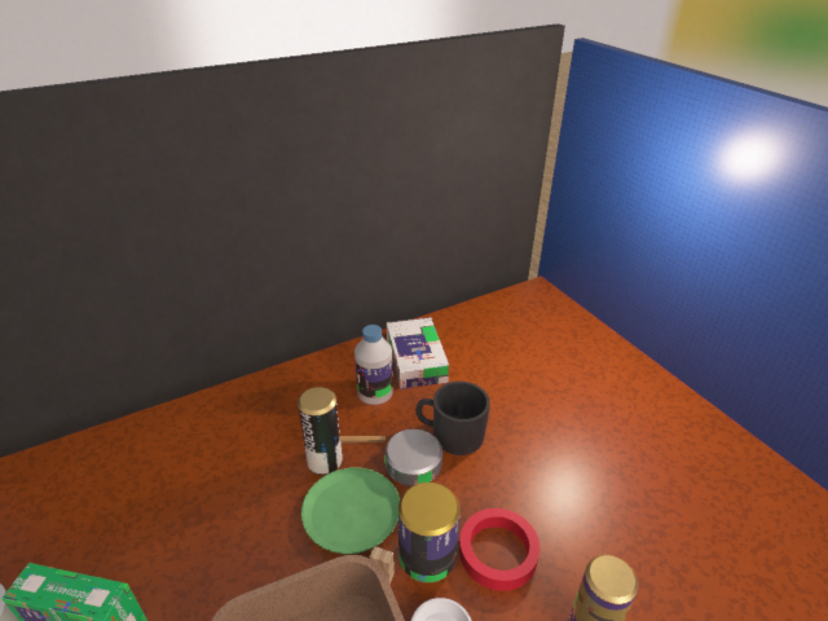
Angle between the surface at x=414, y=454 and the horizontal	0 degrees
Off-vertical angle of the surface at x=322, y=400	89 degrees
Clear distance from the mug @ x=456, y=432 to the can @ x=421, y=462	0.8 cm
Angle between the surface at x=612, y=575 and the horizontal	0 degrees
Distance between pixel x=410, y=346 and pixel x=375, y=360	12.8 cm
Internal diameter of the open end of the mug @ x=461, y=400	7.5 cm
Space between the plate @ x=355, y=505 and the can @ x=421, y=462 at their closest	1.0 cm
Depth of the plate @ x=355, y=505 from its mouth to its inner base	1.1 cm
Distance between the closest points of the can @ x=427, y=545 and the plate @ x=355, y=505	1.7 cm
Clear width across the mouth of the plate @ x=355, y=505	13.3 cm
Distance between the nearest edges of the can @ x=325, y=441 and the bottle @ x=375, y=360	10.8 cm
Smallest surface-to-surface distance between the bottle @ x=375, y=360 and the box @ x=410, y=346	1.3 cm
